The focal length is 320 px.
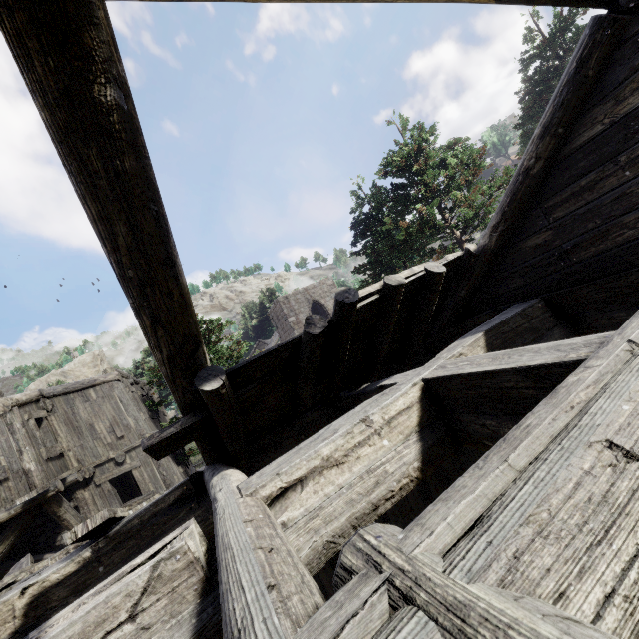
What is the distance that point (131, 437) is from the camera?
37.5 feet

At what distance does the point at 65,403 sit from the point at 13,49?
42.6 feet

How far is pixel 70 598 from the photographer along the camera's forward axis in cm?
375

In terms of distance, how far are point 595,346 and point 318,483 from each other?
7.23 ft

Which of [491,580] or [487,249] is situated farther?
[487,249]

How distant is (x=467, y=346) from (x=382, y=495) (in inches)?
72.9

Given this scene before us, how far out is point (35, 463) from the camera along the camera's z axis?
8648 mm

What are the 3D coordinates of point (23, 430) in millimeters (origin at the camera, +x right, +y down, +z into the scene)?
(-8202, 3084, 8852)

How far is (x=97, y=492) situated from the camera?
10.7m

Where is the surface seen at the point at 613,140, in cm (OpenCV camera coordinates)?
(314, -191, 341)

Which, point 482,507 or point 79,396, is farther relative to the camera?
point 79,396

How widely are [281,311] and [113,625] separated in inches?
1047

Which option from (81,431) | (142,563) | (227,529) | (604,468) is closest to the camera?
(604,468)

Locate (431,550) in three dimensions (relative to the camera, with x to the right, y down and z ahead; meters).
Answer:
(0.36, 0.75, 1.03)

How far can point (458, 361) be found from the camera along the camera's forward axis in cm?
310

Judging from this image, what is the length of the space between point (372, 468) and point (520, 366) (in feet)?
4.90

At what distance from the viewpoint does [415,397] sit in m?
3.16

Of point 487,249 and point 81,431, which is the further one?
point 81,431

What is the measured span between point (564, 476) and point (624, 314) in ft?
12.6

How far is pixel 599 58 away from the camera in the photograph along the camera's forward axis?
325 cm

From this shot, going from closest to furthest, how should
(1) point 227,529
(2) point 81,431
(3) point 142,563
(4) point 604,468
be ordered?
1. (4) point 604,468
2. (1) point 227,529
3. (3) point 142,563
4. (2) point 81,431

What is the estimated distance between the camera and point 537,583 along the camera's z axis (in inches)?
32.1

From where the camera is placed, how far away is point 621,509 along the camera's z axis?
925 millimetres
